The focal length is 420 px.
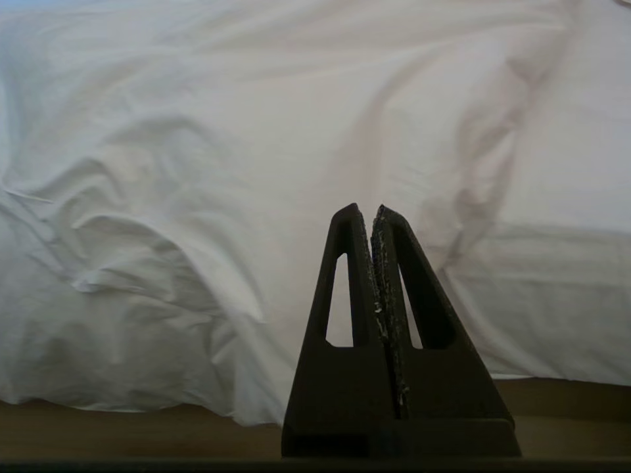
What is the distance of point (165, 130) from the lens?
37.6cm

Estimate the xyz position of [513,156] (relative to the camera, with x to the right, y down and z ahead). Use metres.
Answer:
(0.181, -0.074, 0.376)

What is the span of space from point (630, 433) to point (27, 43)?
97.3cm

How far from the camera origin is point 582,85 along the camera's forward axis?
485 millimetres

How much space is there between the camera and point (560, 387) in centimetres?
59.3

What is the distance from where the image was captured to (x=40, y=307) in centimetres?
44.1

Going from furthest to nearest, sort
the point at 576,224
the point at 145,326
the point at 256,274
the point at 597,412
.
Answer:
the point at 597,412, the point at 145,326, the point at 576,224, the point at 256,274

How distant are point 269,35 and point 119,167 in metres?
0.184

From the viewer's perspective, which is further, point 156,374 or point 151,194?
point 156,374

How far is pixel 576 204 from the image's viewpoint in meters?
0.374

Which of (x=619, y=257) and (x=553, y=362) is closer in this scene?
(x=619, y=257)

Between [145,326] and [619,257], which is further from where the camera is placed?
[145,326]

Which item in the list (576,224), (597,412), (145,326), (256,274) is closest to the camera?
(256,274)

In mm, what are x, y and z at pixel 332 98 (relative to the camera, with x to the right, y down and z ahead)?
(15, -118, 363)

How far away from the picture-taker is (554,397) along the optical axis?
0.598 m

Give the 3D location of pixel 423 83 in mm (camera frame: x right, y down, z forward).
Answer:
(94, -133, 363)

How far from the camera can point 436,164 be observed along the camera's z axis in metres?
0.335

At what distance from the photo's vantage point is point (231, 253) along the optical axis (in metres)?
0.338

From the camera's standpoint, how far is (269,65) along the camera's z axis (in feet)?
1.284

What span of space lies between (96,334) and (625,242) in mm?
528

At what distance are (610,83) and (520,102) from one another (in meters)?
0.203

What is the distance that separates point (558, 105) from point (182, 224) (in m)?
0.411

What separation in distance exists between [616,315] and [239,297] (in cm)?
37.4
